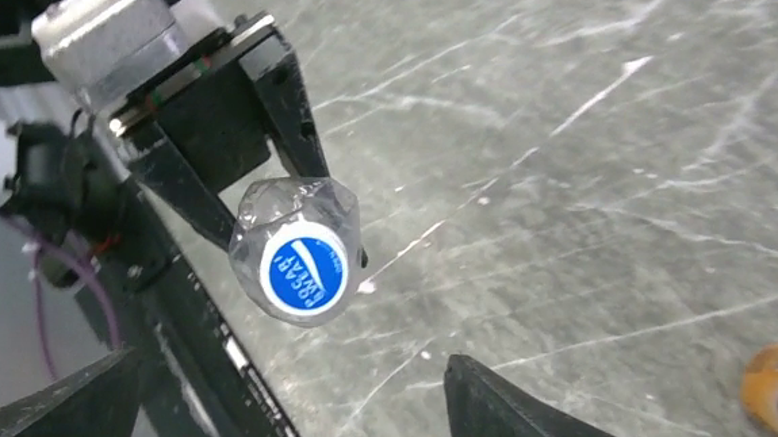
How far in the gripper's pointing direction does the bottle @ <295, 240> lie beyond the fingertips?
About 5.5 cm.
